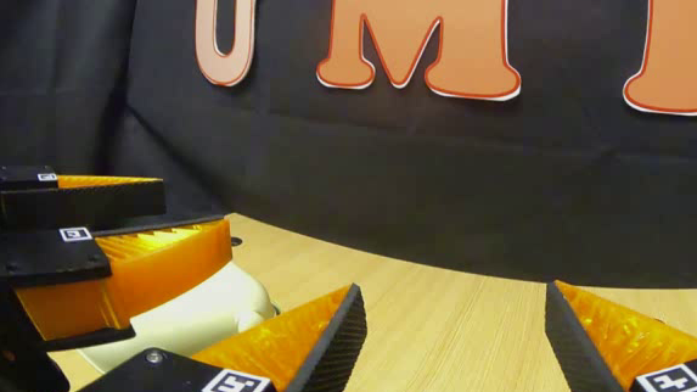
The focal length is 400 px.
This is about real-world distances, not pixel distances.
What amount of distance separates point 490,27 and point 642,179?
35.4cm

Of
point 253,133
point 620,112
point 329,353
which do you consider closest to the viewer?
point 329,353

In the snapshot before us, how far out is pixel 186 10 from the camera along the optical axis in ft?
2.78

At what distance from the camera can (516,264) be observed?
2.133 feet

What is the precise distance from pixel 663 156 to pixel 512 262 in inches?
13.19

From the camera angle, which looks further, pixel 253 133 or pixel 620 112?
pixel 253 133

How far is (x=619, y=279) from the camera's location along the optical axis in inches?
21.99

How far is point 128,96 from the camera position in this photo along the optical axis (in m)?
1.10

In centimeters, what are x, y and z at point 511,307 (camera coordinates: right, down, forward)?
(25.5, 22.3, 59.3)

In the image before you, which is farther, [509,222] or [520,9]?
[509,222]

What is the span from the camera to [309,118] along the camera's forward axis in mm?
729

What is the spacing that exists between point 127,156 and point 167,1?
552mm

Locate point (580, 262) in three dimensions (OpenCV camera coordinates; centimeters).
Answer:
(38.4, 14.9, 58.2)

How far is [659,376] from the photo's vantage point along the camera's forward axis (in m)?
0.06

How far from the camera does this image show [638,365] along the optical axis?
0.07 metres

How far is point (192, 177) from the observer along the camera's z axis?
1018 mm

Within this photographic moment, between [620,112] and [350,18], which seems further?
[350,18]

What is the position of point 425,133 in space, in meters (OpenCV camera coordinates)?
(0.123, -0.114, 0.616)

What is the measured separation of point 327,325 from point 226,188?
886 millimetres

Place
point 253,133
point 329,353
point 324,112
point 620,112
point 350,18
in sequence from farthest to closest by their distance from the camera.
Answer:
point 253,133 > point 324,112 > point 350,18 > point 620,112 > point 329,353

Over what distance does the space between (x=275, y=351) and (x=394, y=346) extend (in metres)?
0.47

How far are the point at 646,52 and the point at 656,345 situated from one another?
0.52 meters

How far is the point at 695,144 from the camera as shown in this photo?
396 millimetres
